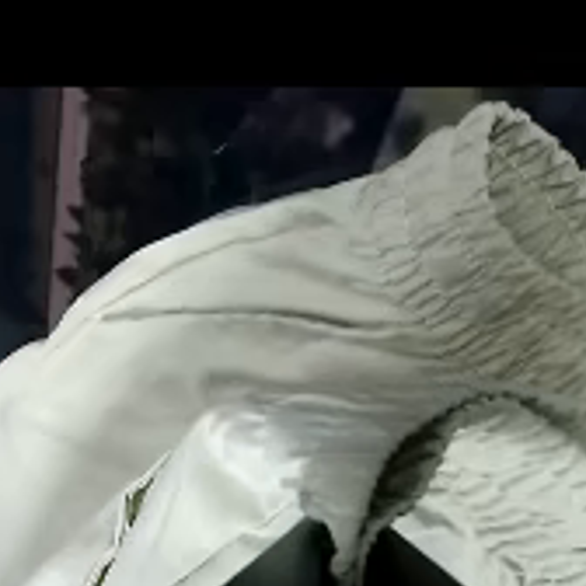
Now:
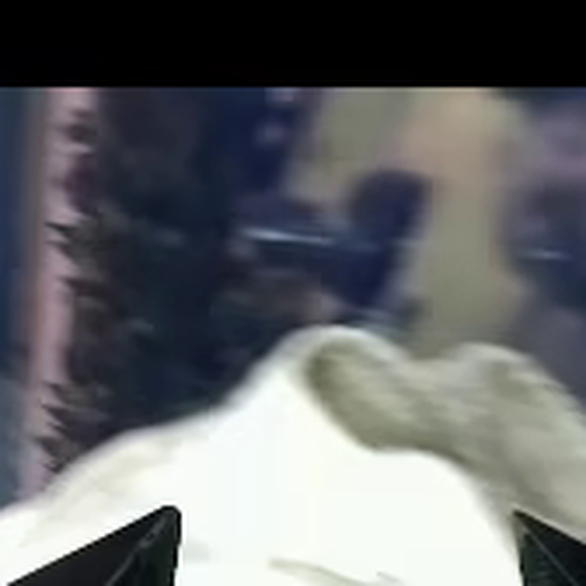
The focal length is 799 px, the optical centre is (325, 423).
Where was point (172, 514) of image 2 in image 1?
on the gripper
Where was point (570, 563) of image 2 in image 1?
on the gripper
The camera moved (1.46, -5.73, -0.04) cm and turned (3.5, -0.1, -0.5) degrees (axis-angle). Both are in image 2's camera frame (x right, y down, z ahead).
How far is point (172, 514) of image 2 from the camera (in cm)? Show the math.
Match in image 1: it moves with the camera, so can't triangulate
Estimated depth ≈ 16.1 cm
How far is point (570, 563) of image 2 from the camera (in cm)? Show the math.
Match in image 1: it moves with the camera, so can't triangulate
Estimated depth ≈ 13.6 cm
